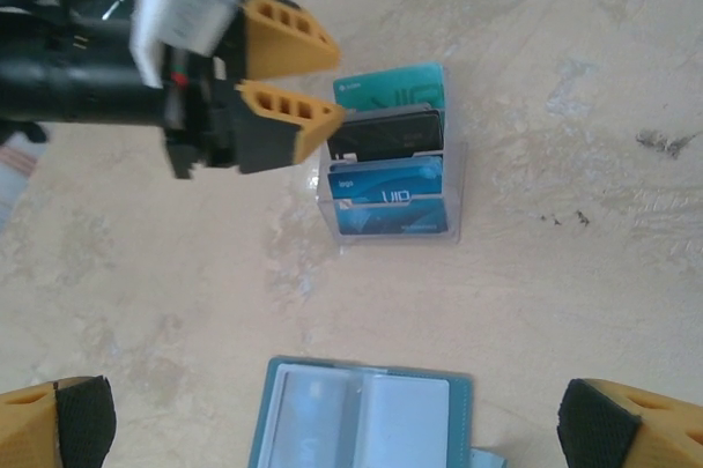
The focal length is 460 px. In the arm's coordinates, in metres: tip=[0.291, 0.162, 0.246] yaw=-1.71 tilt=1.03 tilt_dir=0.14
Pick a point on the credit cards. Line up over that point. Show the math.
Credit cards: pixel (389, 170)
Spot straight below the gripper: (494, 456)
Error right in the picture ~ -0.038 m
Error up in the picture ~ 0.192 m
Picture right, in the arm's axes = (cos(yaw), sin(yaw)) = (cos(-1.71), sin(-1.71)) = (-0.139, -0.990)
Picture up, in the arm's axes = (-sin(yaw), cos(yaw)) = (0.990, -0.139)
Move = error right * picture right + error up * picture up = -0.038 * (-0.139, -0.990) + 0.192 * (0.990, -0.139) = (0.195, 0.011) m
Goal = tip + move = (0.291, 0.162) + (0.195, 0.011) = (0.486, 0.173) m
Length of the move = sqrt(0.195**2 + 0.011**2) = 0.195 m
Lined up to begin with (within 0.02 m)? 0.195 >= 0.02, so no
